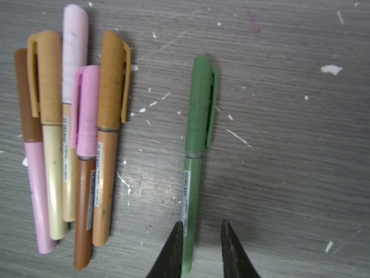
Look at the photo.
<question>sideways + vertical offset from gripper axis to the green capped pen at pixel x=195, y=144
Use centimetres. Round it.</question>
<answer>Needs 0 cm left and 4 cm up to point at the green capped pen at pixel x=195, y=144.</answer>
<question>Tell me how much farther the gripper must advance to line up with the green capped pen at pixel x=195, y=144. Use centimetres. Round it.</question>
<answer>Approximately 3 cm.</answer>
